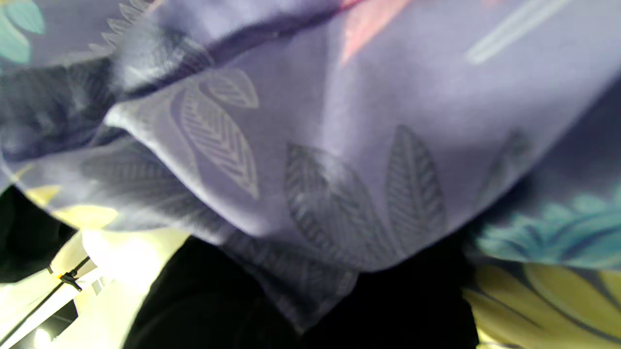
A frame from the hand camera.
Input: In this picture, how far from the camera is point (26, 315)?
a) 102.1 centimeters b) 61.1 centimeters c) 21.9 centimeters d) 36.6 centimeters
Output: a
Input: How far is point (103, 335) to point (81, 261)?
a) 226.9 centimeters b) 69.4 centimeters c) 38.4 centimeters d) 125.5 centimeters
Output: b
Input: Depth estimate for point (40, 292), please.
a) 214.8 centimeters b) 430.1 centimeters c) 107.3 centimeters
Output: c
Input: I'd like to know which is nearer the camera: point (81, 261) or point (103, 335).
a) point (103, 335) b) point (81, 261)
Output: a
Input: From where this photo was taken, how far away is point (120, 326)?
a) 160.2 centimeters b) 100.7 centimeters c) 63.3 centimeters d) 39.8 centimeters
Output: c
